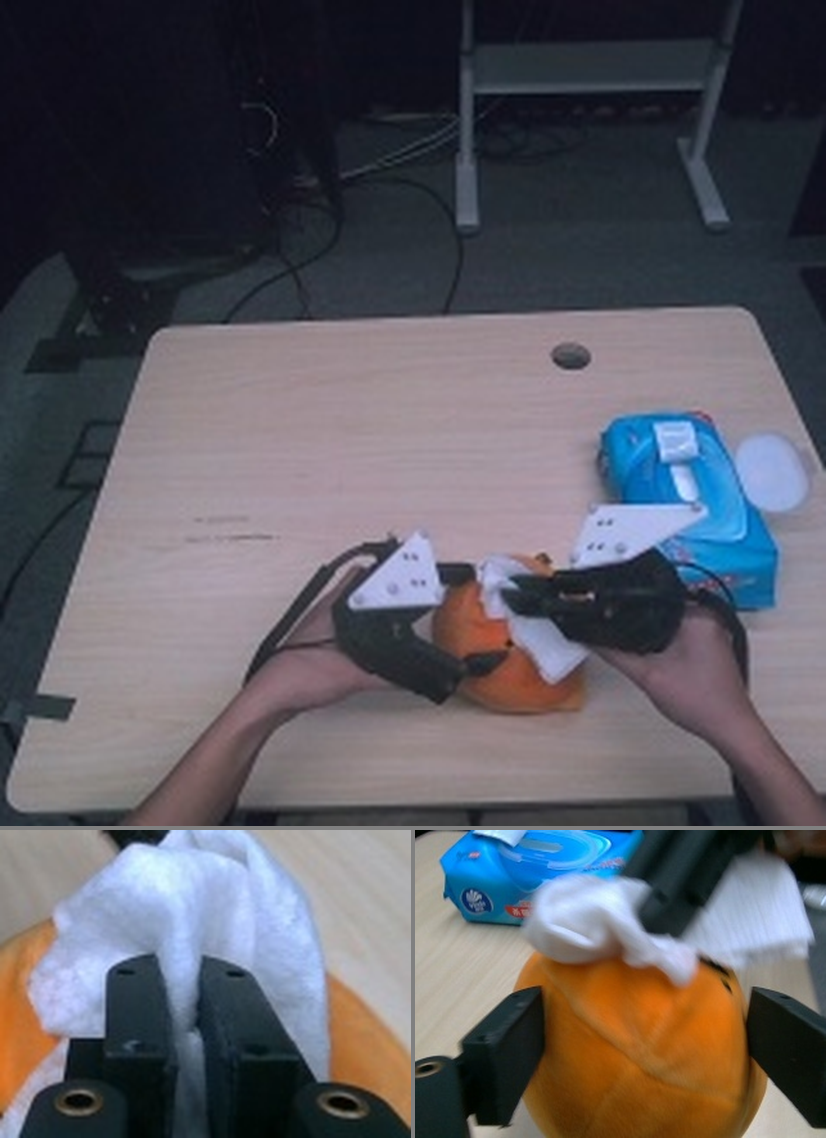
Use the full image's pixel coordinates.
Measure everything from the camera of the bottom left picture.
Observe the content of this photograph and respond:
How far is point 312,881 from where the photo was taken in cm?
30.4

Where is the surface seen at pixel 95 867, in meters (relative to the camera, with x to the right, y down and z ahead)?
(-0.056, -0.059, 0.299)

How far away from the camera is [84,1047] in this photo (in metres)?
0.087

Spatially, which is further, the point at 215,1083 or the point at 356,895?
the point at 356,895

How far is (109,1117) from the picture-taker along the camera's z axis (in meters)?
0.065

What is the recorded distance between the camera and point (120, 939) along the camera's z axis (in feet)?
0.357

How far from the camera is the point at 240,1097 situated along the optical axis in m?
0.075

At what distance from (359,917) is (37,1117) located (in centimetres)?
24.9

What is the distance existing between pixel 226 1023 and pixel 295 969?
0.043 metres

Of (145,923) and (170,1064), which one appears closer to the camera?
(170,1064)

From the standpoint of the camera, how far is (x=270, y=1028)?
81 millimetres

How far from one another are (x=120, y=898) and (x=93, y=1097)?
0.048m

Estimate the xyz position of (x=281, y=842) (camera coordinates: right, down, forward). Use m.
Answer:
(0.038, -0.074, 0.320)

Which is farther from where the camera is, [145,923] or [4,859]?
[4,859]

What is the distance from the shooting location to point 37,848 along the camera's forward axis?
0.305 meters

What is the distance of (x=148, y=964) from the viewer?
99 millimetres
